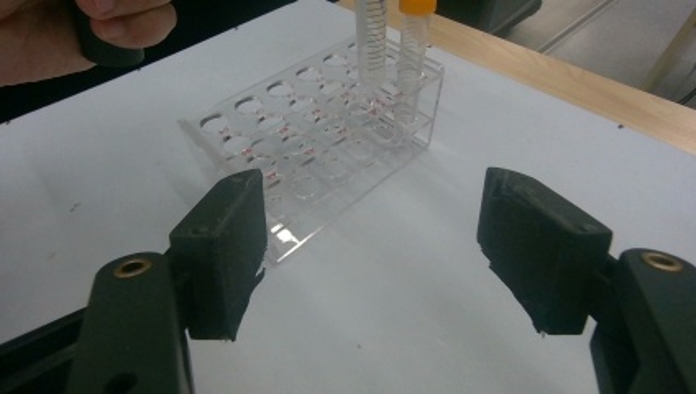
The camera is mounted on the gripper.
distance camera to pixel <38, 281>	0.226 metres
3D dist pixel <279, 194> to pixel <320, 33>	0.293 metres
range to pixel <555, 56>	1.646 metres
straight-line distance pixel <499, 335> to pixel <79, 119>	0.388 metres
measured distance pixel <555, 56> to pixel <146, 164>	1.874 metres
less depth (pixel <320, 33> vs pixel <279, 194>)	pixel <279, 194>
